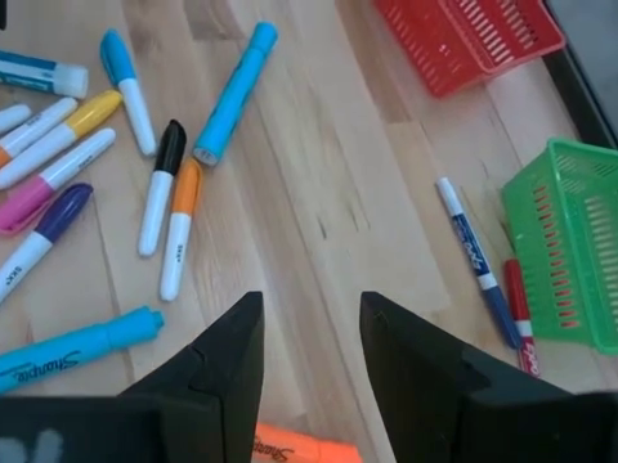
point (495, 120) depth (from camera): 394 mm
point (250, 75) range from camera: 284 mm
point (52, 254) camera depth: 216 mm
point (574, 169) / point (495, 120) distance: 78 mm
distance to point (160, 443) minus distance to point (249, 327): -47 mm
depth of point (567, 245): 305 mm
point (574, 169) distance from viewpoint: 357 mm
